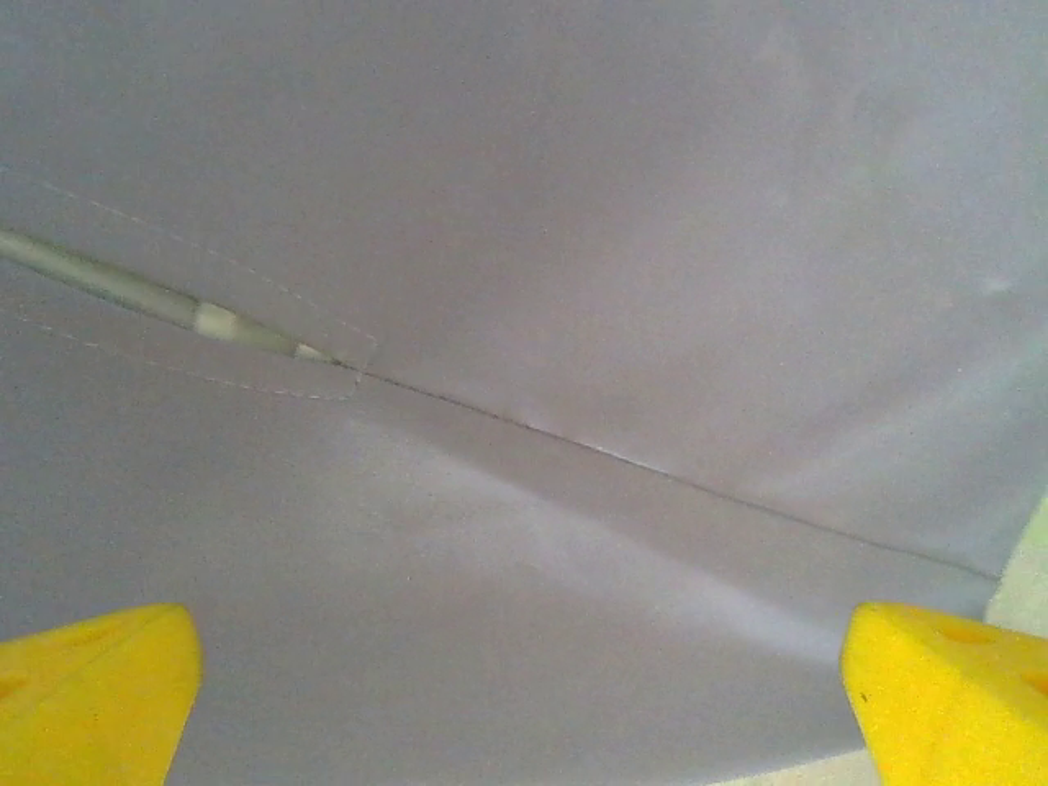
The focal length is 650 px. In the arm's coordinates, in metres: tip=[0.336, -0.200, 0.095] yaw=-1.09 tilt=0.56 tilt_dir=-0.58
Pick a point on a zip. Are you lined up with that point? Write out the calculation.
Zip: at (166, 302)
Going straight down, the gripper lands at: (371, 488)
Error right in the image: about -0.041 m
Error up in the image: about 0.047 m
Image right, in the arm's axes = (cos(yaw), sin(yaw)) = (cos(-1.09), sin(-1.09)) = (0.462, -0.887)
Image up, in the arm's axes = (-sin(yaw), cos(yaw)) = (0.887, 0.462)
Move = error right * image right + error up * image up = -0.041 * (0.462, -0.887) + 0.047 * (0.887, 0.462) = (0.023, 0.058) m
Goal = tip + move = (0.336, -0.200) + (0.023, 0.058) = (0.359, -0.142) m
Distance to move = sqrt(0.023^2 + 0.058^2) = 0.062 m
Lined up (within 0.02 m)? 0.062 >= 0.02, so no
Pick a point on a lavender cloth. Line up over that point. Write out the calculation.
Lavender cloth: at (524, 246)
Going straight down, the gripper lands at: (371, 488)
Error right in the image: about 0.042 m
Error up in the image: about 0.058 m
Image right, in the arm's axes = (cos(yaw), sin(yaw)) = (cos(-1.09), sin(-1.09)) = (0.462, -0.887)
Image up, in the arm's axes = (-sin(yaw), cos(yaw)) = (0.887, 0.462)
Move = error right * image right + error up * image up = 0.042 * (0.462, -0.887) + 0.058 * (0.887, 0.462) = (0.071, -0.010) m
Goal = tip + move = (0.336, -0.200) + (0.071, -0.010) = (0.407, -0.210) m
Distance to move = sqrt(0.071^2 + (-0.010)^2) = 0.072 m
Lined up to begin with (within 0.02 m)? 0.072 >= 0.02, so no
